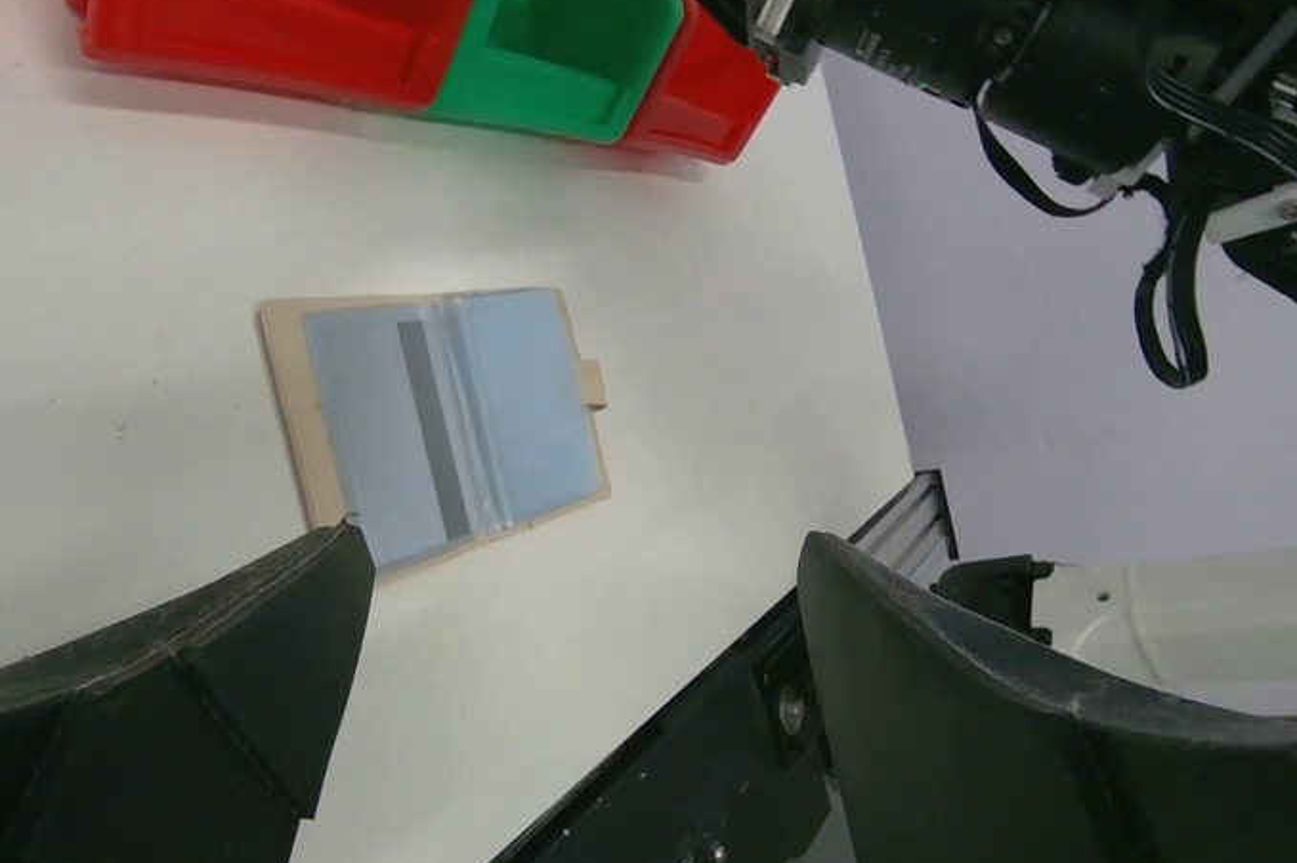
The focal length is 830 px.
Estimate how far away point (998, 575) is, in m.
0.481
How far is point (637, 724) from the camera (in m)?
0.404
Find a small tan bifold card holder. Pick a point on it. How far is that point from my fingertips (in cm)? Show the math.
Where the fingertips would meet: pixel (580, 546), depth ~ 14.9 cm
Small tan bifold card holder: pixel (442, 388), depth ~ 32.8 cm
Forward = object depth - fingertip depth = 32.8 - 14.9 = 17.9 cm
Right of the fingertips ~ -6.0 cm
Down from the fingertips ~ -4.3 cm
Total distance = sqrt(forward**2 + right**2 + down**2) = sqrt(17.9**2 + (-6.0)**2 + (-4.3)**2) = 19.4 cm
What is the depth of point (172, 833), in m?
0.084
